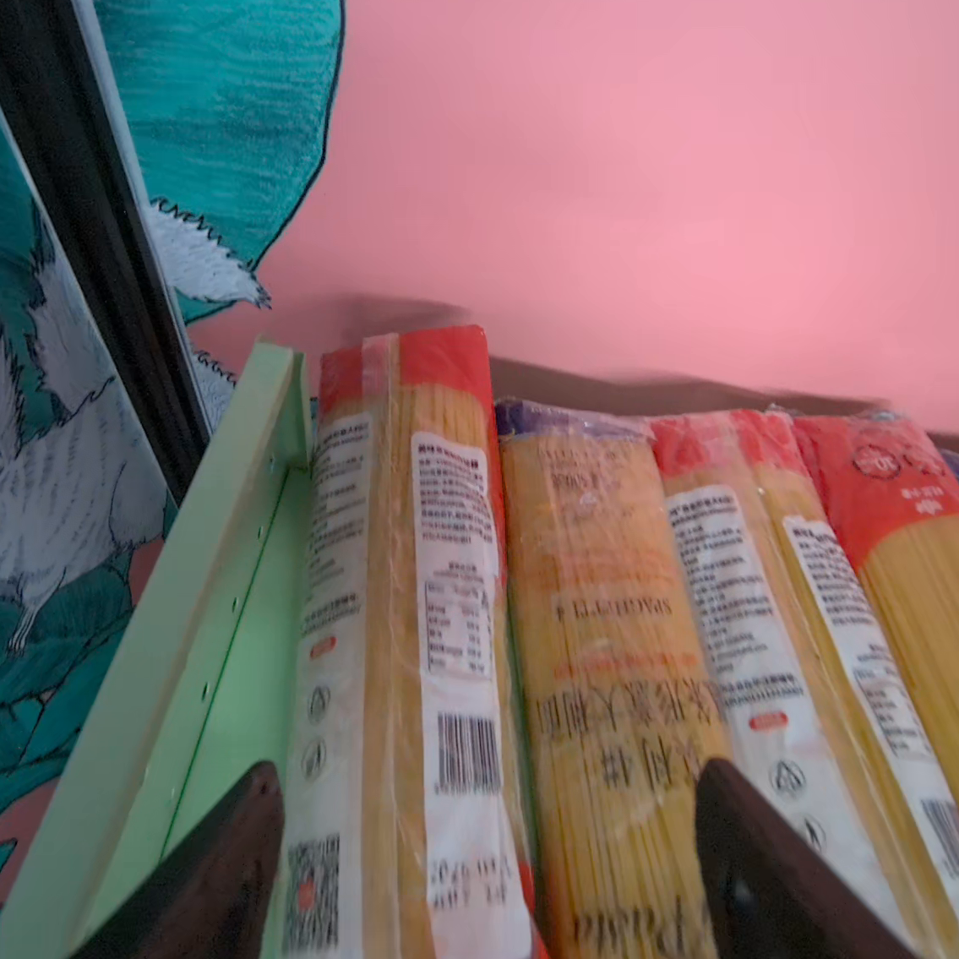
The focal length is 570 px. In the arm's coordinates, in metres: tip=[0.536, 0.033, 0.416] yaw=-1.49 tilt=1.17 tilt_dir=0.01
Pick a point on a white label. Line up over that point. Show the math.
White label: pixel (476, 896)
Spot straight below the gripper: (434, 865)
Offset right in the image ≈ 0.013 m
Offset up in the image ≈ -0.006 m
Image right, in the arm's axes = (cos(yaw), sin(yaw)) = (cos(-1.49), sin(-1.49)) = (0.081, -0.997)
Image up, in the arm's axes = (-sin(yaw), cos(yaw)) = (0.997, 0.081)
Move = offset right · image right + offset up · image up = 0.013 · (0.081, -0.997) + (-0.006) · (0.997, 0.081) = (-0.005, -0.013) m
Goal = tip + move = (0.536, 0.033) + (-0.005, -0.013) = (0.531, 0.020) m
Distance to move = √((-0.005)² + (-0.013)²) = 0.014 m
Already lined up (within 0.02 m)? 0.014 < 0.02, so yes
